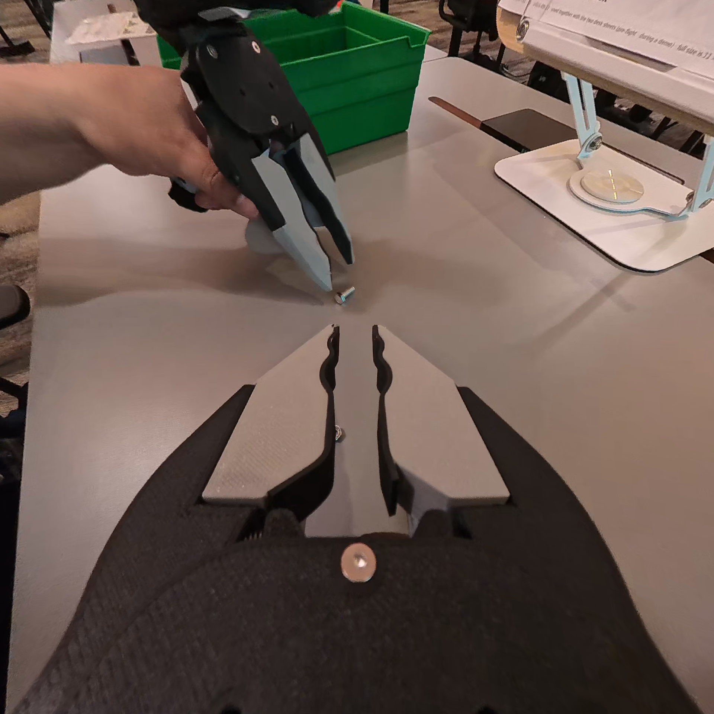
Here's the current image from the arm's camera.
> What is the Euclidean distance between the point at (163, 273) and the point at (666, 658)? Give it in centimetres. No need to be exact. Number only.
43
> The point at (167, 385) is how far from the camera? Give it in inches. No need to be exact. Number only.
9
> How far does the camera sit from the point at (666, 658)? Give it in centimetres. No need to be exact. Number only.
14
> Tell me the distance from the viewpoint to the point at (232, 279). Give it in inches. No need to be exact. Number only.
11
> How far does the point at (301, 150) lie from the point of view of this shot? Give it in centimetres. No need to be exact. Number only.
22
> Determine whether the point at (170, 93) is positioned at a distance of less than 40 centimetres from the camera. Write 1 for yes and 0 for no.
1
